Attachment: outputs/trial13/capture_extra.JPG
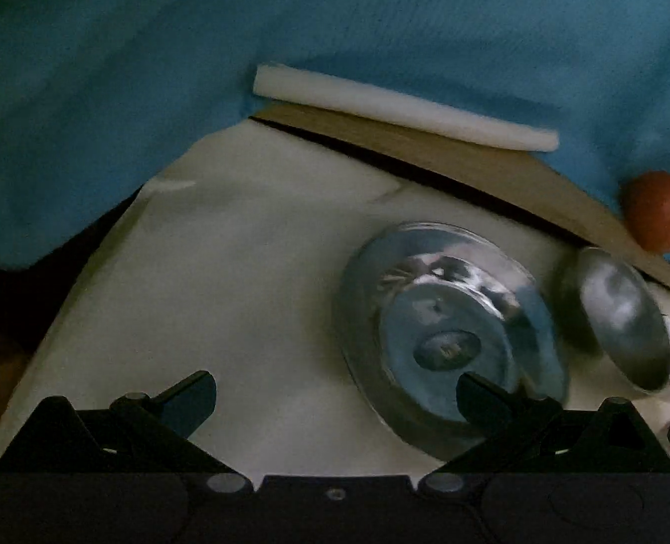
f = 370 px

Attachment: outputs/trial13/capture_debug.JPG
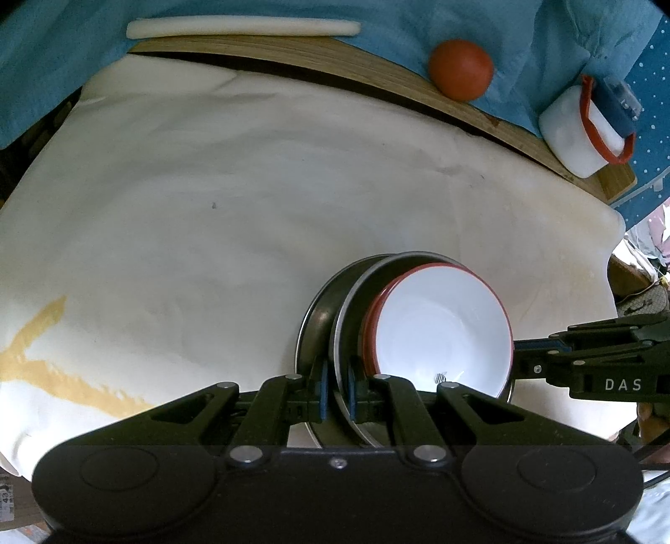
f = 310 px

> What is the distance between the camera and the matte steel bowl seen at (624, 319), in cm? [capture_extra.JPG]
23.2 cm, roughly.
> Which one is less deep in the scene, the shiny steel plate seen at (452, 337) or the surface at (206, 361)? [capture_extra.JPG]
Going with the surface at (206, 361).
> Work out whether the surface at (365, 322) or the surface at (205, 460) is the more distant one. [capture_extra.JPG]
The surface at (365, 322) is the more distant one.
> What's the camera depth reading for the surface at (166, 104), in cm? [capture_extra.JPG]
15.7 cm or so.
